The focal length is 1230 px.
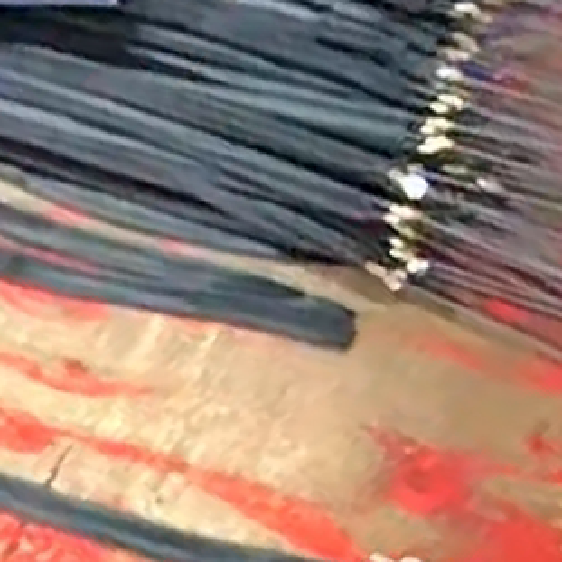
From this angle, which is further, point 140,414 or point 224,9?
point 224,9

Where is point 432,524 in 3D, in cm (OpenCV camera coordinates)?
(10.6, 17.1, 86.0)

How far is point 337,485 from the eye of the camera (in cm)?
88.3

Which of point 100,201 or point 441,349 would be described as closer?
point 441,349

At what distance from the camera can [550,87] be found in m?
0.980

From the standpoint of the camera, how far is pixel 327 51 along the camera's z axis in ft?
3.322

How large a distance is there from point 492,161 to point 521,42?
121 mm

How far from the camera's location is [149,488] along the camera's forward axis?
0.908 metres

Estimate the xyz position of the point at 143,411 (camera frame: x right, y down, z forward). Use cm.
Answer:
(-10.2, 9.7, 93.4)

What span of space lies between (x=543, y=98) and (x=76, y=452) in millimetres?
454

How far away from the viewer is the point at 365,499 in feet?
2.869

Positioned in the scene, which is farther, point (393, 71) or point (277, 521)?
point (393, 71)

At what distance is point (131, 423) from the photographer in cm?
93.2

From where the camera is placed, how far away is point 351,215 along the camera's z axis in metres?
0.948

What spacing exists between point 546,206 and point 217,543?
14.00 inches

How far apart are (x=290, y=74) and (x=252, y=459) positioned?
1.043ft

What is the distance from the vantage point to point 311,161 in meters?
0.969

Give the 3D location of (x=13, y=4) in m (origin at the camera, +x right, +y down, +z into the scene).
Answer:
(-0.225, -0.234, 1.064)

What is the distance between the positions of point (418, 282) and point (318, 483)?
0.566 feet

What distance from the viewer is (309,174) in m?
0.966

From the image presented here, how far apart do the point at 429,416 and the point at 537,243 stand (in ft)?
0.529
